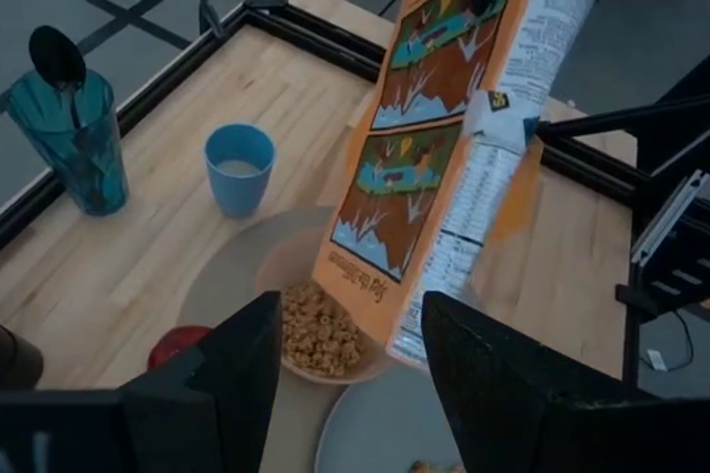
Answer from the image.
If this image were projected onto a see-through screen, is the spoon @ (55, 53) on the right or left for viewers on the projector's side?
left
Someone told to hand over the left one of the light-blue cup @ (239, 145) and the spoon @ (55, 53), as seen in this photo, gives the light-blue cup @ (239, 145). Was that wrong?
yes
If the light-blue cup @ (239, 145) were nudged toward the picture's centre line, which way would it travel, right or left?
right
